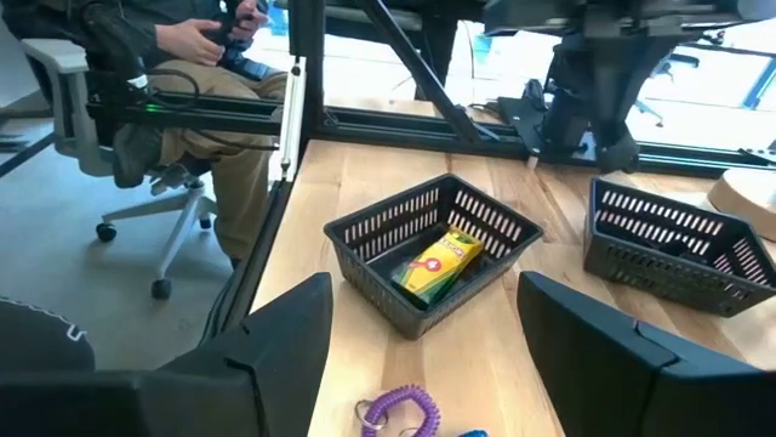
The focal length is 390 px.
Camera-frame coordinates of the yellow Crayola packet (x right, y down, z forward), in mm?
(26, 48, 334)
